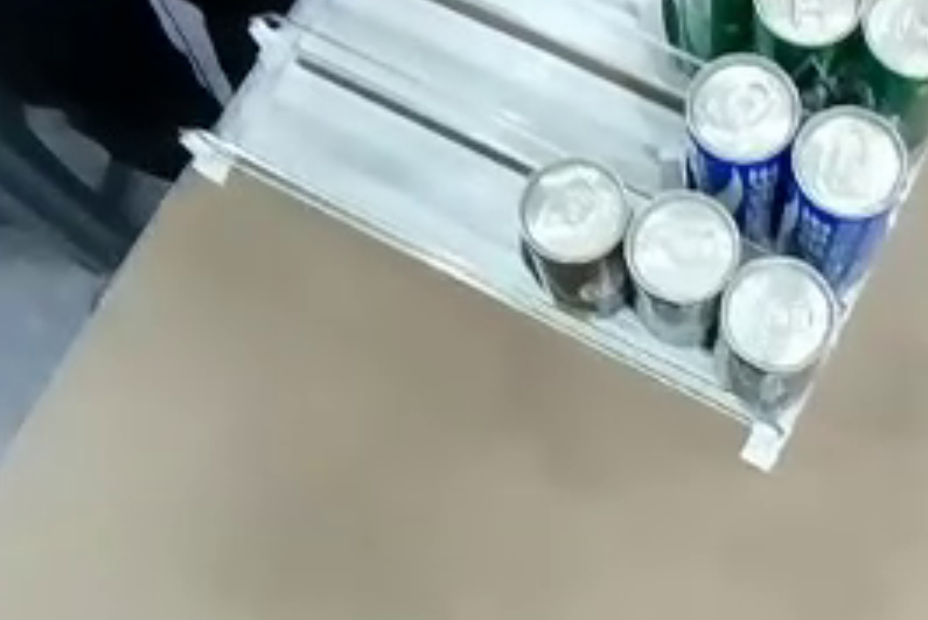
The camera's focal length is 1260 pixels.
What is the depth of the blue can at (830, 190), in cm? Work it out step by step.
Real size: about 4.5 cm
Edge pixels: (794, 175), (887, 214)
Size in pixels = sqrt((887 - 794)^2 + (214 - 175)^2) = 101 px
Distance from the camera = focal length * real size / size in pixels = 1260 * 4.5 / 101 = 56.1 cm
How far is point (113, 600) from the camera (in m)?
0.684
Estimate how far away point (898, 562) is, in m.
0.645
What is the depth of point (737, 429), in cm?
66.9
